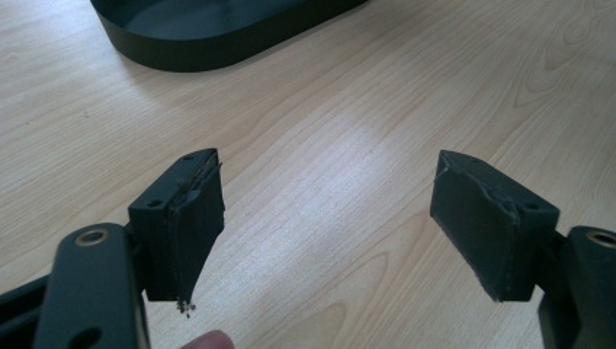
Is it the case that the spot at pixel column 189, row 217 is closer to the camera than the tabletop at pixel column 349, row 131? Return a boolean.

True

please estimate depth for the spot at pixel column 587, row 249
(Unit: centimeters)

6.4 cm.

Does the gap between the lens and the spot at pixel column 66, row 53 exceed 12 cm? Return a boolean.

True

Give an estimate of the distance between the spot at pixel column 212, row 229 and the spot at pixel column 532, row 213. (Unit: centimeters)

8.5 cm.

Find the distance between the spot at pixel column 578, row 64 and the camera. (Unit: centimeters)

29.9 cm.

